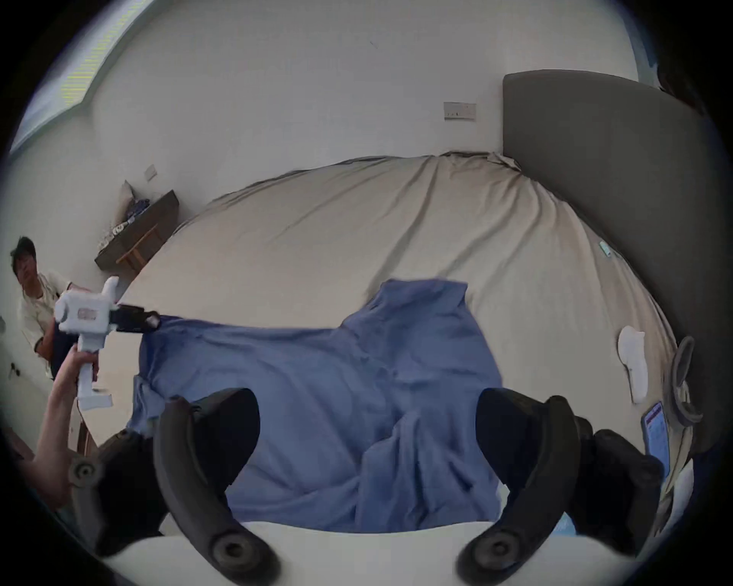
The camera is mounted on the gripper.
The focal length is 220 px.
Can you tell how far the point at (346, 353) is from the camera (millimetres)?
Approx. 283mm
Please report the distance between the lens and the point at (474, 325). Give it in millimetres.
Approx. 285mm
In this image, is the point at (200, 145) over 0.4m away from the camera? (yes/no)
Yes
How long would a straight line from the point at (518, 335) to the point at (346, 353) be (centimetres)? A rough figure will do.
Approx. 25cm
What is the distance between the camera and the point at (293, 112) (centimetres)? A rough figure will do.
Approx. 85cm
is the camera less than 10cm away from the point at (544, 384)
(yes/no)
No
